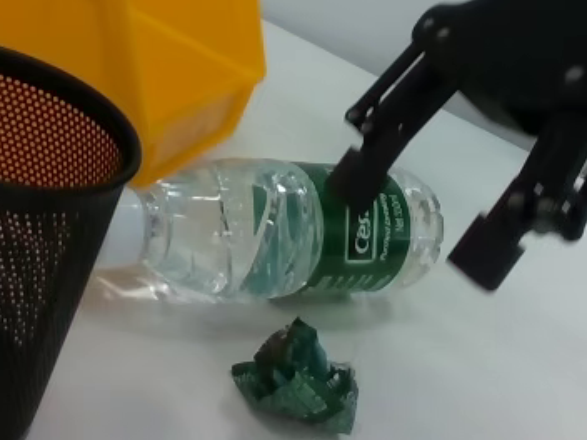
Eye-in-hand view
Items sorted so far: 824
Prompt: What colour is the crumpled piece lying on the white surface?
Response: Dark green

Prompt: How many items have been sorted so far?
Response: 824 items

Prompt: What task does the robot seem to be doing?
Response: Picking up litter

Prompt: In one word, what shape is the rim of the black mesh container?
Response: Round

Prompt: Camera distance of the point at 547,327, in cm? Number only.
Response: 54.5

